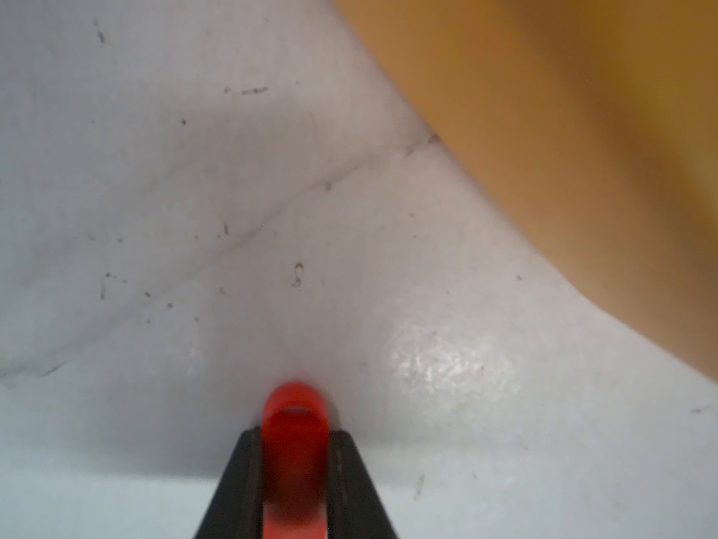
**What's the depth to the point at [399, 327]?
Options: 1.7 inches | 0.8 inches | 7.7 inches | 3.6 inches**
3.6 inches

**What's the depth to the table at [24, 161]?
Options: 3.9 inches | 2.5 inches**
2.5 inches

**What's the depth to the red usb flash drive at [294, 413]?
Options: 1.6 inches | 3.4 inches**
3.4 inches

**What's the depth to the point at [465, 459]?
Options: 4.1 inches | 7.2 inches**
4.1 inches

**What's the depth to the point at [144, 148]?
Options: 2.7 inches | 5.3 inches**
2.7 inches

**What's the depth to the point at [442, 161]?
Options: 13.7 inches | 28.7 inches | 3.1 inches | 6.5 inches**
3.1 inches

